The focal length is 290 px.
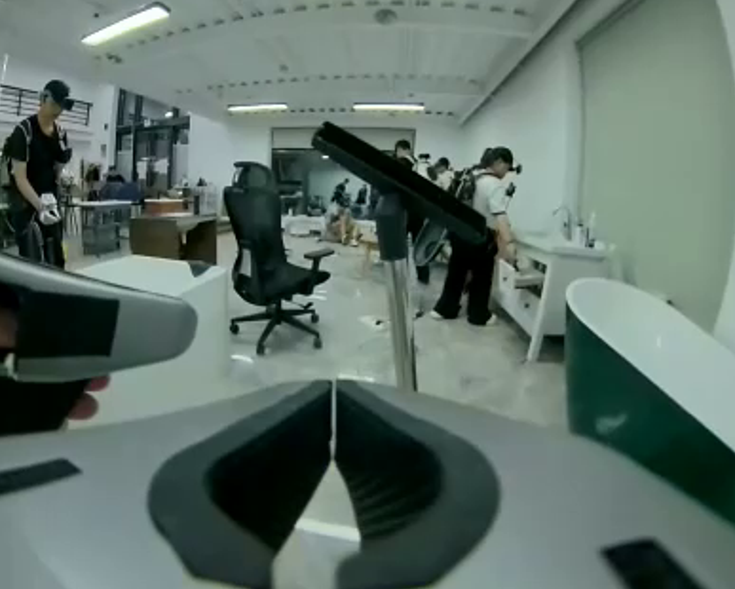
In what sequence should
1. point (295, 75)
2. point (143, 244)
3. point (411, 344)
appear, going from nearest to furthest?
point (411, 344)
point (143, 244)
point (295, 75)

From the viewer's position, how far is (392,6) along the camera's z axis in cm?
187.6

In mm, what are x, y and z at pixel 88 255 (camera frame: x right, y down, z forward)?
(-4002, -366, 3024)

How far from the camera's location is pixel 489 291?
7.622 ft

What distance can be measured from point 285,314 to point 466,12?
3.158m

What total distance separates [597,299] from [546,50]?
267.7 cm

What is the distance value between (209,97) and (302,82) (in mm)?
1680

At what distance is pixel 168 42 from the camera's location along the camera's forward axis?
2.065 m

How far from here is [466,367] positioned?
1788 millimetres

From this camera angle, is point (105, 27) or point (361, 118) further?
point (361, 118)

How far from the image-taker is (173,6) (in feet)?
4.975

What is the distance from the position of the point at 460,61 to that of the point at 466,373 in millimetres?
3820

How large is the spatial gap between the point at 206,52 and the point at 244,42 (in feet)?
2.056

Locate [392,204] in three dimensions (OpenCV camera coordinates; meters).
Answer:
(0.032, -0.111, 0.343)

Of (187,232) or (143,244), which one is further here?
(187,232)

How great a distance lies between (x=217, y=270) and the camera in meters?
1.396

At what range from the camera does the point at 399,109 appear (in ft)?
13.018

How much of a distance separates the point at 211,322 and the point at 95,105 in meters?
5.519

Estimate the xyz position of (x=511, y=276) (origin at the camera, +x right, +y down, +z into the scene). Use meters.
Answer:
(0.949, -0.093, 1.815)

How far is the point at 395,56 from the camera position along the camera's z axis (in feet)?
9.700

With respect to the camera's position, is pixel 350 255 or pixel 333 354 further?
pixel 350 255

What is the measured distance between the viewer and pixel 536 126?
2476 millimetres

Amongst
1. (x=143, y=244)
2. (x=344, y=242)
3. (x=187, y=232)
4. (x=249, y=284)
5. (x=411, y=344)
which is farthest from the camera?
(x=344, y=242)
